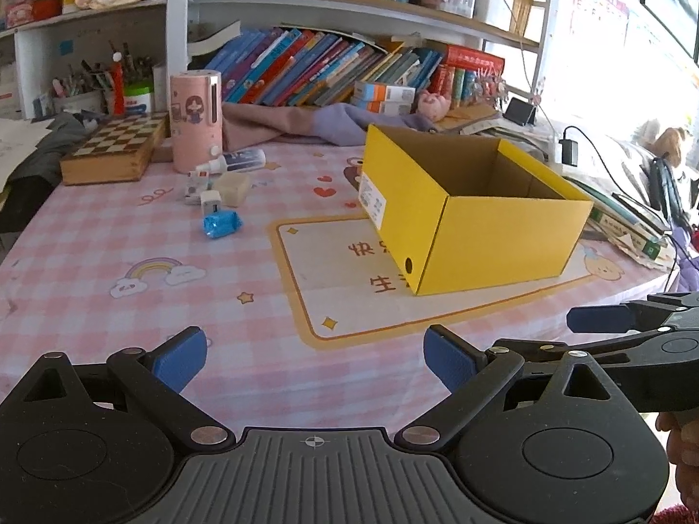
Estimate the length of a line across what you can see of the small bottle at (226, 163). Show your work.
True size ~ 11.5 cm
Endpoints: (195, 169), (265, 157)
Size in pixels = sqrt((265 - 195)**2 + (169 - 157)**2) = 71 px
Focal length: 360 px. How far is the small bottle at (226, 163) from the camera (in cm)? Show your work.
Depth = focal length * true size / size in pixels = 360 * 11.5 / 71 = 58.3 cm
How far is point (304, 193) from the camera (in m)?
0.535
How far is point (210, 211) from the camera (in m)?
0.447
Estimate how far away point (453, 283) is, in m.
0.365
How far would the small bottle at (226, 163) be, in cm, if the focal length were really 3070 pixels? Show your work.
Depth = focal length * true size / size in pixels = 3070 * 11.5 / 71 = 497.3 cm
